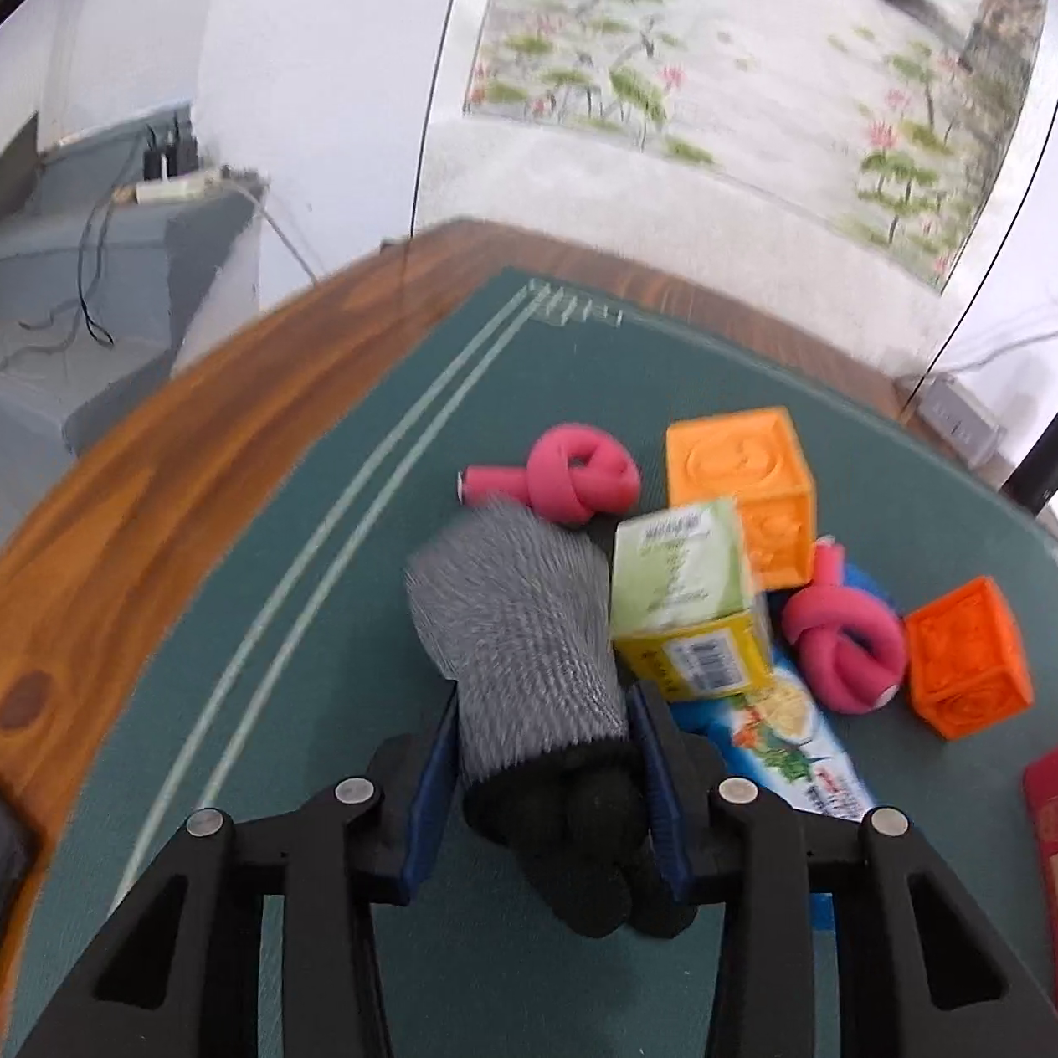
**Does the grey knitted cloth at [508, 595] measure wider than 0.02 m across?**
Yes.

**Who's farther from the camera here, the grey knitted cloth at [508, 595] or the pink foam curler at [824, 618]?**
pink foam curler

